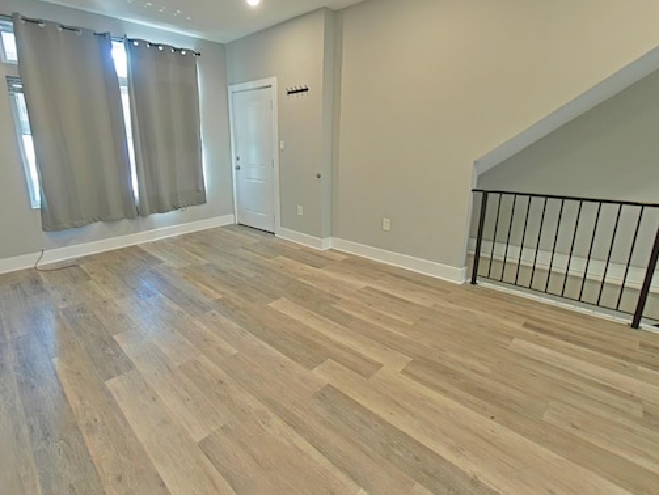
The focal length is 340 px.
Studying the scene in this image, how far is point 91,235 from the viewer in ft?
12.6

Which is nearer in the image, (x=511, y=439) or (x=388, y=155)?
(x=511, y=439)

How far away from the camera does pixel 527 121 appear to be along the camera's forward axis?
2.84 m

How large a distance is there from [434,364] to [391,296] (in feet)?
3.07

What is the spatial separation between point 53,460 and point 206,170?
4.04 m

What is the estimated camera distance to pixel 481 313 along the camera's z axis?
2.91 m

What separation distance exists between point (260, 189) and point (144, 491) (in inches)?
156

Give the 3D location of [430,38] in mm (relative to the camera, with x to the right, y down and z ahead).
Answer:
(904, -1932, 3113)

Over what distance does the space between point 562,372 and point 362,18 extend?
3.52 metres

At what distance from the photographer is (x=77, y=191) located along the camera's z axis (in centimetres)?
354

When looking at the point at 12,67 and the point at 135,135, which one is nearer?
the point at 12,67

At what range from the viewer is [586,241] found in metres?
4.17

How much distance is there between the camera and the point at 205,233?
15.9 ft

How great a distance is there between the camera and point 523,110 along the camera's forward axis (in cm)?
284

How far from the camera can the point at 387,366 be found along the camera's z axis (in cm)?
223

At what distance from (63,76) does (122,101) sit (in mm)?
627

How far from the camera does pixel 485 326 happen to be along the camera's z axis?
2.72 metres

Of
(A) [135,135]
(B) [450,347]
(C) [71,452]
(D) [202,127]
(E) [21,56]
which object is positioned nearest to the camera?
(C) [71,452]

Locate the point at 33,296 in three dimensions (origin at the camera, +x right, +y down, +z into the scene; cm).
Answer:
(-267, 43, 284)

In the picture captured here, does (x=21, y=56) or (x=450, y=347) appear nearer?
(x=450, y=347)

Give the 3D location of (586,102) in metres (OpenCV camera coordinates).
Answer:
(1.98, -1.15, 2.81)

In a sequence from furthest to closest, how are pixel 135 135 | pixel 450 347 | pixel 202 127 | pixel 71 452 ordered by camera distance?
1. pixel 202 127
2. pixel 135 135
3. pixel 450 347
4. pixel 71 452

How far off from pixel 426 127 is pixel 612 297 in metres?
2.99
